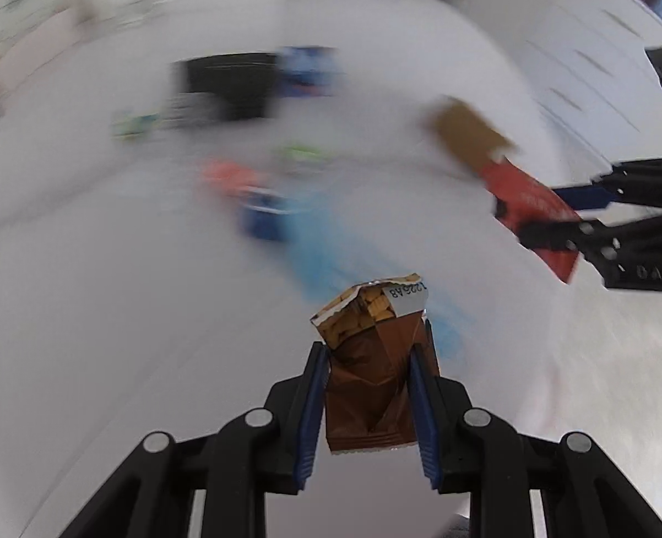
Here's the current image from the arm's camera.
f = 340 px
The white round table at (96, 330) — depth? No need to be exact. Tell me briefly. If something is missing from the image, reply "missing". I'd say 233 mm.
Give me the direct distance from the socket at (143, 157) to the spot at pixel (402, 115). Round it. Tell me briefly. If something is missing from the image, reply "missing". missing
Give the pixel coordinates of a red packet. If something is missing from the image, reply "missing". (525, 197)
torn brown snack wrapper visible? Yes.
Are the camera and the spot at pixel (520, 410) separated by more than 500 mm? No.
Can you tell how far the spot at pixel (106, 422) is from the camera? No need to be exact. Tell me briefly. The camera is 207 mm from the spot at pixel (106, 422).
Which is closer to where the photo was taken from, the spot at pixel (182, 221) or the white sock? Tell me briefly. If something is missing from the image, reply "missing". missing
